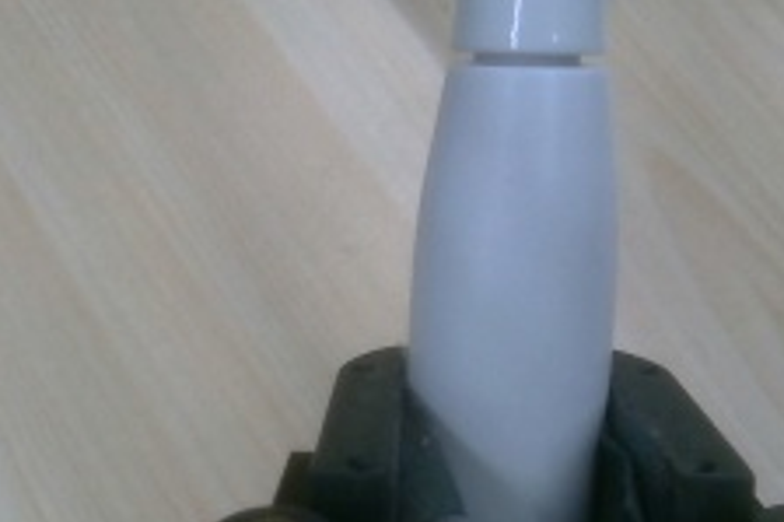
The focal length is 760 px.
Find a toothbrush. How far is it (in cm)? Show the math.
Location: (516, 225)
Edges: (411, 357), (607, 357)
Apparent size = 607 - 411 = 196 px
Real size ≈ 2.2 cm
Distance from the camera = focal length * real size / apparent size = 760 * 2.2 / 196 = 8.5 cm
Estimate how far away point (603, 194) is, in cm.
8.0
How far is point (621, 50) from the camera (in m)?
0.213
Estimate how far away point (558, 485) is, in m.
0.086
